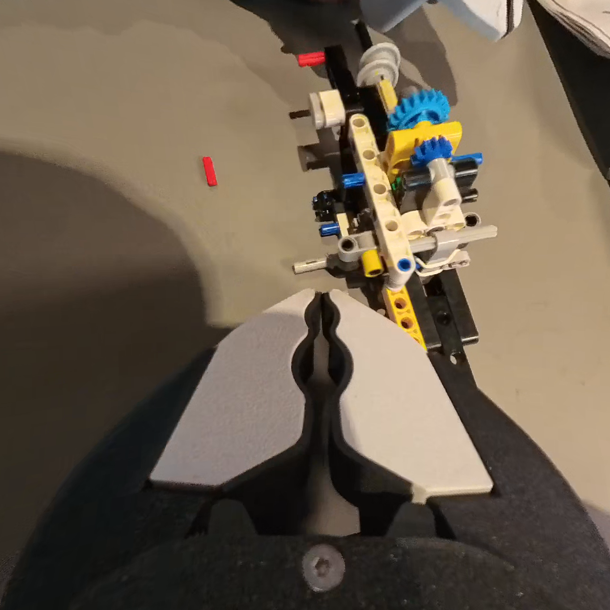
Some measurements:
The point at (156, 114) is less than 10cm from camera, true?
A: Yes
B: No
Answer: B
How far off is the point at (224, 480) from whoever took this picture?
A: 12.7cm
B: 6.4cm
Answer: B
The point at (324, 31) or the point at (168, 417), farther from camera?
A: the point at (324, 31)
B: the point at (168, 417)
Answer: A
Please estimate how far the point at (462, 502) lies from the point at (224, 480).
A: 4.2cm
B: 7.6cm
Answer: A
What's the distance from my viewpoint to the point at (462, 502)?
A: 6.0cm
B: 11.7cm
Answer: A
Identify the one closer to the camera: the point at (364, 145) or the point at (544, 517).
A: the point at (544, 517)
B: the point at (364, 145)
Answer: A
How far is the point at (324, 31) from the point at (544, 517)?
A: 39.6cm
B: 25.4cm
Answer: B
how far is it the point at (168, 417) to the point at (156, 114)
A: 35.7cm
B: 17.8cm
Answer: B
